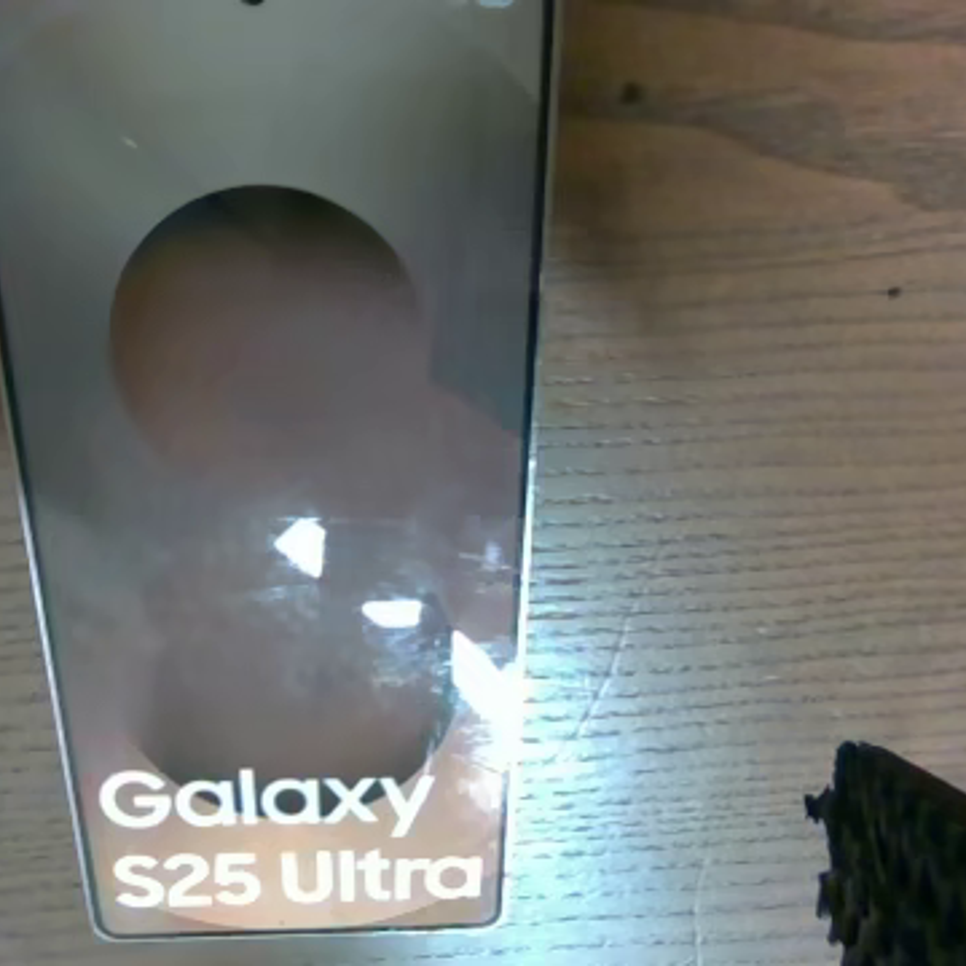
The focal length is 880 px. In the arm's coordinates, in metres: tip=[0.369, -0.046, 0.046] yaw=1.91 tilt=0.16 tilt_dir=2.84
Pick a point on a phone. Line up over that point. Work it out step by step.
Phone: pixel (258, 162)
Where the gripper would land: (388, 601)
Offset right in the picture ≈ -0.017 m
Offset up in the picture ≈ 0.066 m
Picture right, in the arm's axes = (cos(yaw), sin(yaw)) = (cos(1.91), sin(1.91)) = (-0.333, 0.943)
Picture up, in the arm's axes = (-sin(yaw), cos(yaw)) = (-0.943, -0.333)
Move = offset right * picture right + offset up * picture up = -0.017 * (-0.333, 0.943) + 0.066 * (-0.943, -0.333) = (-0.057, -0.038) m
Goal = tip + move = (0.369, -0.046) + (-0.057, -0.038) = (0.312, -0.084) m
Distance to move = sqrt((-0.057)^2 + (-0.038)^2) = 0.069 m
Lined up already (within 0.02 m)? 0.069 >= 0.02, so no
